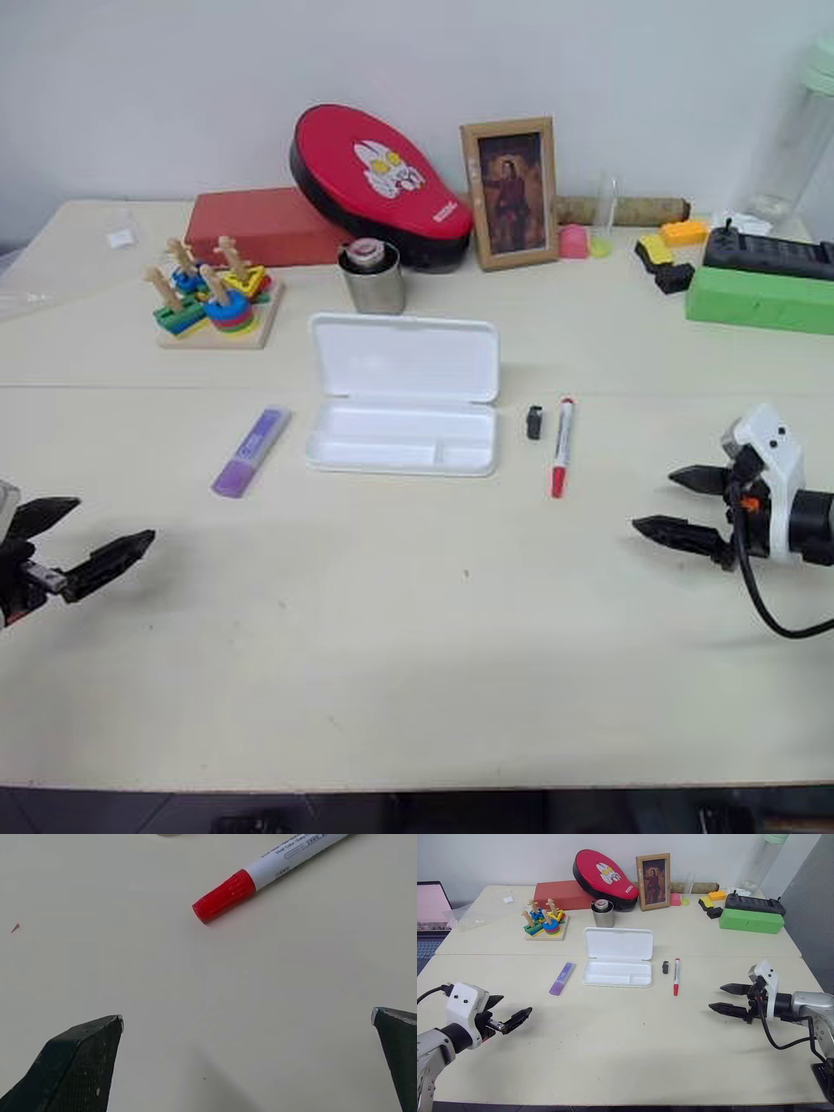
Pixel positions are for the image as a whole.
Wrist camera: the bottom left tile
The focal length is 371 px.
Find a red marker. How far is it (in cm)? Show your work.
Pixel: (301, 850)
Endpoints: (291, 837), (306, 861)
Size in pixels = sqrt((306 - 291)^2 + (861 - 837)^2) = 28 px
Physical size: about 1.5 cm
Distance = focal length * physical size / size in pixels = 371 * 1.5 / 28 = 19.9 cm
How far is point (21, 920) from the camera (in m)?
0.24
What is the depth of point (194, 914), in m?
0.20
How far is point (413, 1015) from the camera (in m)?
0.09
